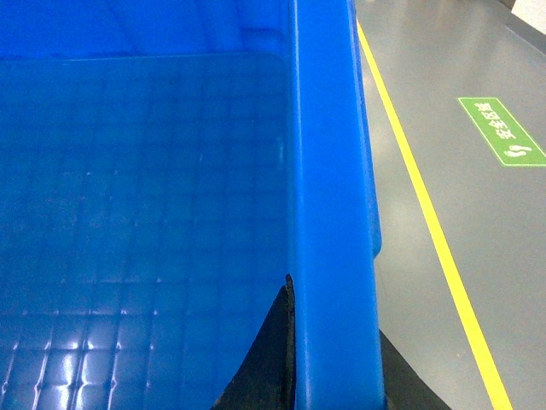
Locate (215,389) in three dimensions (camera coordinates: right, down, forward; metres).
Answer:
(-0.038, 0.106, 0.202)

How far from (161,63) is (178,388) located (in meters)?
0.244

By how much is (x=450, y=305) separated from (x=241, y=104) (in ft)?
3.995

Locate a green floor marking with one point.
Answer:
(502, 132)

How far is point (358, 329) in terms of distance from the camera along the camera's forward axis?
64 millimetres

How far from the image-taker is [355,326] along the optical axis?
0.212 ft

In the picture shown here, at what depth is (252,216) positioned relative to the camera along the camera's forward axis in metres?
0.238

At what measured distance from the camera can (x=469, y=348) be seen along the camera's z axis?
1136mm

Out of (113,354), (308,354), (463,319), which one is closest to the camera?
(308,354)

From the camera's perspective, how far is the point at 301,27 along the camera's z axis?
0.290ft

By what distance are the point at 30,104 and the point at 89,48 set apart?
6.5 centimetres

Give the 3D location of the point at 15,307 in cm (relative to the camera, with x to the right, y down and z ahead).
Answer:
(-17.3, 6.3, 22.4)

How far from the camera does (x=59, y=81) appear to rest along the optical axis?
28.0 centimetres

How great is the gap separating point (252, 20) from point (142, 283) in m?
0.203

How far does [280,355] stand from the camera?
64mm

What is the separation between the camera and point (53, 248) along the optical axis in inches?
9.29

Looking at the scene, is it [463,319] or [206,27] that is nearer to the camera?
[206,27]
